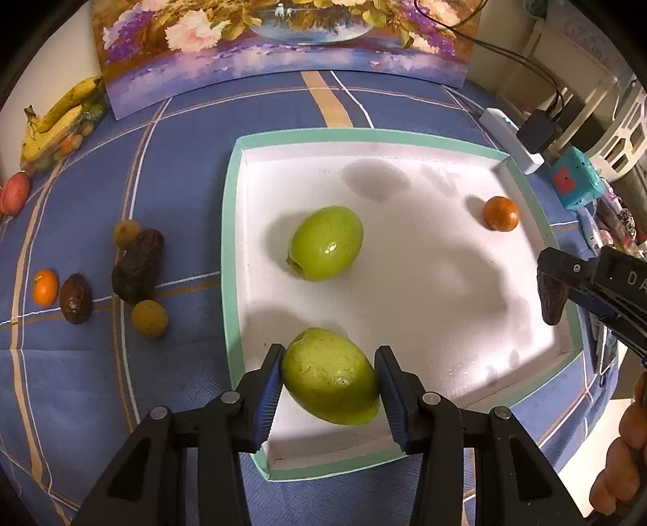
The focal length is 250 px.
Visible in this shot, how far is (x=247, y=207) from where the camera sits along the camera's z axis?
170 millimetres

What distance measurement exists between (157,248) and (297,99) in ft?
0.697

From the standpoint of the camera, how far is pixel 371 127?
206mm

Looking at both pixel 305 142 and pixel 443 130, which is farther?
pixel 443 130

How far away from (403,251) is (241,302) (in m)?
0.115

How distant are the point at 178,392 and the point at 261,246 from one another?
0.113 m

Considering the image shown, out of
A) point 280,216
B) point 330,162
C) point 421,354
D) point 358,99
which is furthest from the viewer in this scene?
point 358,99

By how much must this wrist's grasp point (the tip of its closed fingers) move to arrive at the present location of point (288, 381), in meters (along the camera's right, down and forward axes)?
(-0.016, 0.006, -0.032)

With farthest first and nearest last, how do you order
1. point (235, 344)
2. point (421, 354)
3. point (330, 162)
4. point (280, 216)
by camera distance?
point (330, 162) > point (280, 216) > point (421, 354) > point (235, 344)

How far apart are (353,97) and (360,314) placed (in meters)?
0.249

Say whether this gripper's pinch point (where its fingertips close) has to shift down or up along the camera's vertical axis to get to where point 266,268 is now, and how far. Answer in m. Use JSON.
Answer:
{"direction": "up", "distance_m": 0.045}

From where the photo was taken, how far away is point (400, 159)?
0.665 feet

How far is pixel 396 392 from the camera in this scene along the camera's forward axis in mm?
79

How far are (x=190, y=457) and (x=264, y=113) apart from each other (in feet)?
0.986

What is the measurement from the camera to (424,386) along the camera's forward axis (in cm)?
14.4

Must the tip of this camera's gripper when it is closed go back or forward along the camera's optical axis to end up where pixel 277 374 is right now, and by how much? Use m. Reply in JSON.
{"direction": "back", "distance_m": 0.031}

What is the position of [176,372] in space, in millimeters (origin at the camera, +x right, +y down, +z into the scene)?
(-97, 57, 132)

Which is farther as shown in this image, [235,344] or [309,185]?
[309,185]

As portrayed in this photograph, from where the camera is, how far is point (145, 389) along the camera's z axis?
124mm

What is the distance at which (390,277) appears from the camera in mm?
164

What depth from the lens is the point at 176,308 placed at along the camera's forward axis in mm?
145

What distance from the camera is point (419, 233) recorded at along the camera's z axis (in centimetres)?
17.9

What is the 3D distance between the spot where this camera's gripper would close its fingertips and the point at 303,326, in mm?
25

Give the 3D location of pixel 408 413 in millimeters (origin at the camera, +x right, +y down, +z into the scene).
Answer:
(26, 41, 68)

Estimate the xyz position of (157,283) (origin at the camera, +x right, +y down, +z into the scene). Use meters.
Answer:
(-0.121, -0.001, 0.148)

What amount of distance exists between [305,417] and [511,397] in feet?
0.480

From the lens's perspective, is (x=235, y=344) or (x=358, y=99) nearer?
(x=235, y=344)
